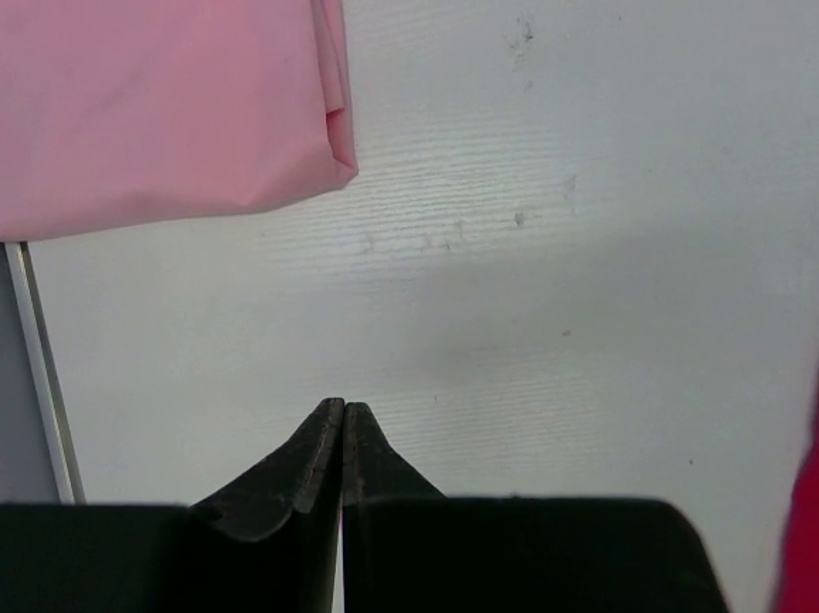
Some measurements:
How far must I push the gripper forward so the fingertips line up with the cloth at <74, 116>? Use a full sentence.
Along the gripper's pointing direction, the cloth at <74, 116> lies ahead of the fingertips by 18.6 cm.

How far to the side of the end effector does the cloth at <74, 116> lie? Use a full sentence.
The TCP must translate sideways to align with the cloth at <74, 116>, by 14.4 cm to the left.

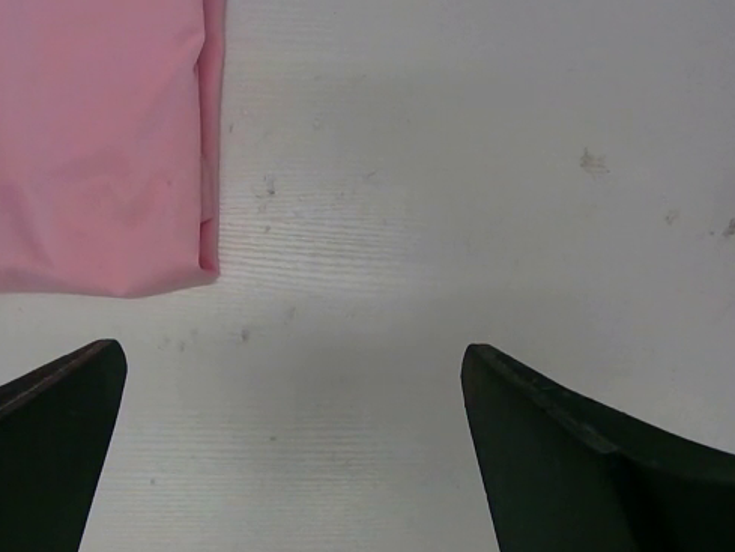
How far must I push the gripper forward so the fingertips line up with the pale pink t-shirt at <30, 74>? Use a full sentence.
Along the gripper's pointing direction, the pale pink t-shirt lies ahead of the fingertips by 21.2 cm.

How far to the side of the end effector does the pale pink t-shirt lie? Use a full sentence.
The TCP must translate sideways to align with the pale pink t-shirt, by 15.2 cm to the left.

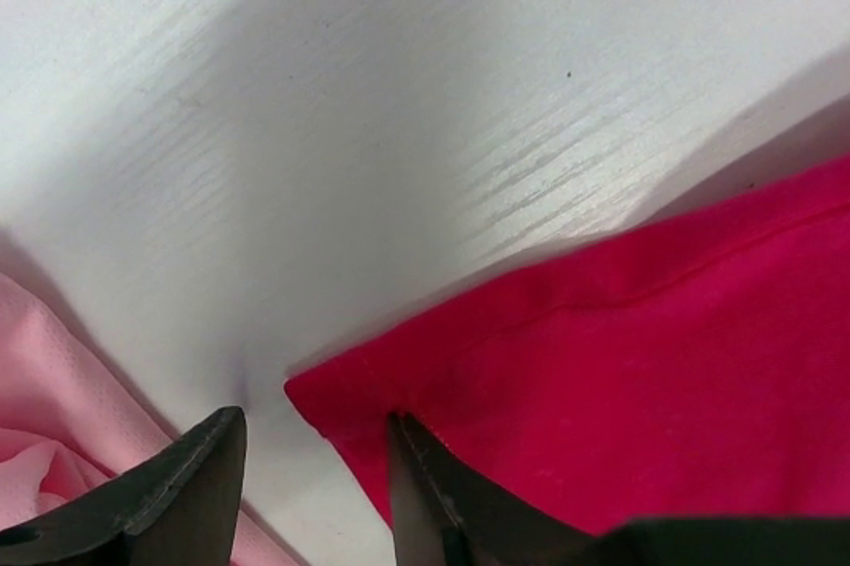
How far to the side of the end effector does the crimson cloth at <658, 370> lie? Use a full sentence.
The TCP must translate sideways to align with the crimson cloth, by 7.4 cm to the right.

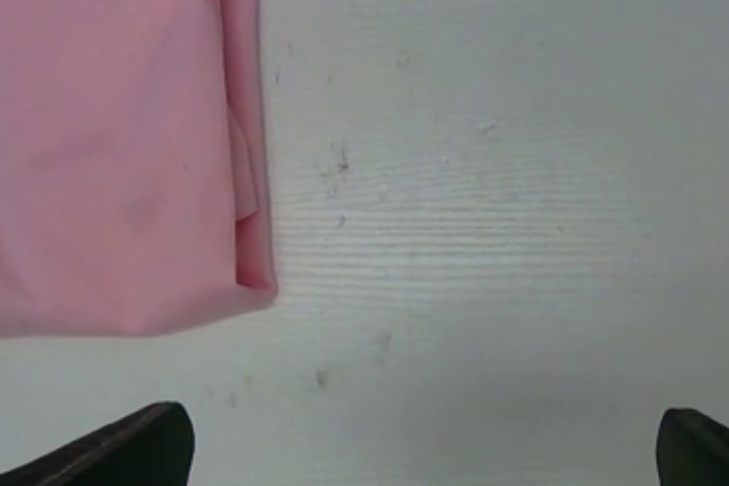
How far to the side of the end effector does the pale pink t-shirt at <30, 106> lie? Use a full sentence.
The TCP must translate sideways to align with the pale pink t-shirt, by 15.6 cm to the left.

